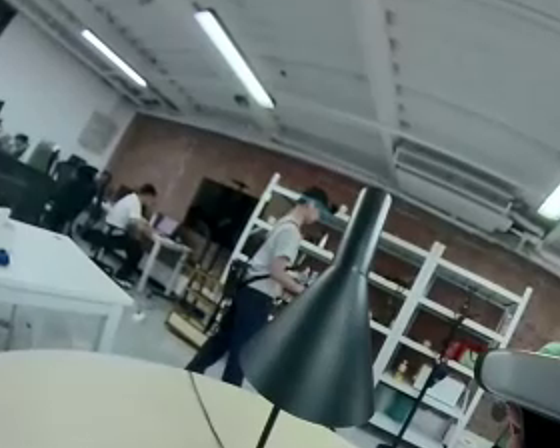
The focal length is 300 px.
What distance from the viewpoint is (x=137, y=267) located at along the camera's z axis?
4372 mm

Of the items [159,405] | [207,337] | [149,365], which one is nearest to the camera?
[159,405]

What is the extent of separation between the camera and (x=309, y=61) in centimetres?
298.7

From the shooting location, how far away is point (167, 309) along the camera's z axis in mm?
3819

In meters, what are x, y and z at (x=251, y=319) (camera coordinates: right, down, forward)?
(-0.219, 0.624, 2.085)

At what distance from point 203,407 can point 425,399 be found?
229.7 cm

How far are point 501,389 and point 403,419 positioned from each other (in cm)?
305.1

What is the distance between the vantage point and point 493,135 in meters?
2.173

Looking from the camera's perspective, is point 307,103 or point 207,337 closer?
point 207,337

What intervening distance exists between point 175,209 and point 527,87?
475.6cm

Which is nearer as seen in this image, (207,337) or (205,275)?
(207,337)

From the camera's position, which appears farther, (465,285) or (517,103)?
(465,285)

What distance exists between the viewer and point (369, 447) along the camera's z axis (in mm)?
2015

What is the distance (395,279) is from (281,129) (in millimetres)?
2821

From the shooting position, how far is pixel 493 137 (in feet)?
7.178

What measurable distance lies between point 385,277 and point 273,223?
1.437 m

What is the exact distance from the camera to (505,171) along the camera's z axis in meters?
2.403

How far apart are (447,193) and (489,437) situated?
2.806 metres

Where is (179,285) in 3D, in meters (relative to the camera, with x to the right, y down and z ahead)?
(-1.421, 0.776, 4.431)

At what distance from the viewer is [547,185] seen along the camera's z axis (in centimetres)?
209.0

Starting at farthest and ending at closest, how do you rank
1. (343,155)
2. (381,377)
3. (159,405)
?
(343,155) → (381,377) → (159,405)

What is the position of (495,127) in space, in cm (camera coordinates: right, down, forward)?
(158.1, -90.5, 208.8)

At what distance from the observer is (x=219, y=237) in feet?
13.704
